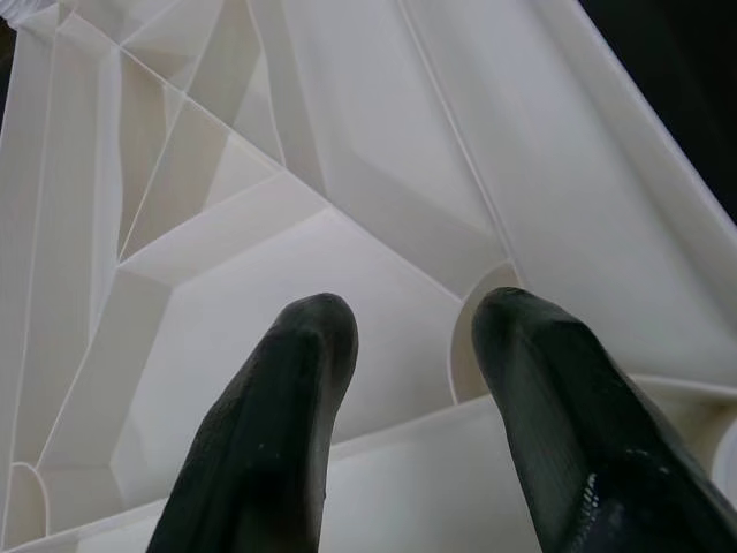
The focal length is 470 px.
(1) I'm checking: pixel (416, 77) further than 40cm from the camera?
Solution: No.
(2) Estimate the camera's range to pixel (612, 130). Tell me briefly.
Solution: Maybe 13.2cm.
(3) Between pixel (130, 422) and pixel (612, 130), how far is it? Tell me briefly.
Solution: Straight line: 19.0cm.
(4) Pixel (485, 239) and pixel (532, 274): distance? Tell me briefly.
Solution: Just about 1.9cm.
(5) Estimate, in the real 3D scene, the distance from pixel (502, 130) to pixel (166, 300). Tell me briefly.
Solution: Roughly 14.4cm in a straight line.
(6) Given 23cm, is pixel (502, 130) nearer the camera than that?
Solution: Yes.
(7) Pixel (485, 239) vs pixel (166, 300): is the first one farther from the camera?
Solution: No.
